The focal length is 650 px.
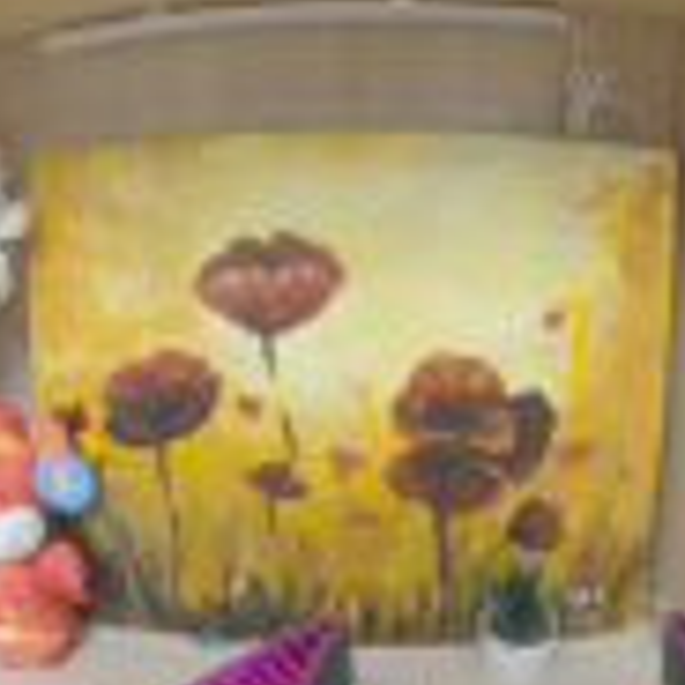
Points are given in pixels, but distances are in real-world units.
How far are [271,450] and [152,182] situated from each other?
21.6cm

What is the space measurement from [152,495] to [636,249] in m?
0.412

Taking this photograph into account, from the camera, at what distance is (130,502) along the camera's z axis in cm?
49.7

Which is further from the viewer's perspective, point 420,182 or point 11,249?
point 11,249

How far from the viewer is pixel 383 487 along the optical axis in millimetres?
473

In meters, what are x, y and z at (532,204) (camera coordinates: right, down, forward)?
(0.128, -0.097, 0.432)

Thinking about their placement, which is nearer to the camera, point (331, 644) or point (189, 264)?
point (331, 644)

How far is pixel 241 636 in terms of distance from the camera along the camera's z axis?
0.507 m

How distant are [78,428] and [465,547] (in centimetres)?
32.1

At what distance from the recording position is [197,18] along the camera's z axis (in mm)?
433

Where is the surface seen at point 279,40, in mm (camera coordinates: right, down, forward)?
(-59, -230, 465)

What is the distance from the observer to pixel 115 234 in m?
0.471

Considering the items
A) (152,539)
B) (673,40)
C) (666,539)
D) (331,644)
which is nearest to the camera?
(331,644)

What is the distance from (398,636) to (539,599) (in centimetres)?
12.2

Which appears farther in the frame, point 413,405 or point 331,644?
point 413,405

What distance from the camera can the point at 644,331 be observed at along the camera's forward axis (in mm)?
437

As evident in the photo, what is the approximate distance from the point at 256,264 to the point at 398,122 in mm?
148

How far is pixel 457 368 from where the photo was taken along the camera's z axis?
1.491 feet

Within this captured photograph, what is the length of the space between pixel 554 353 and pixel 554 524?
0.134 metres

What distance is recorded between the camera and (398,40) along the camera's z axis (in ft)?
1.495

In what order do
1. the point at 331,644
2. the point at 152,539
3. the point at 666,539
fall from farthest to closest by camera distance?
the point at 152,539
the point at 666,539
the point at 331,644

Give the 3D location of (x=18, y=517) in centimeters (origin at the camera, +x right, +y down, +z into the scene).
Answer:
(-26.3, 12.9, 45.1)

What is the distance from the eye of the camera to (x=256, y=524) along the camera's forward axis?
1.600ft
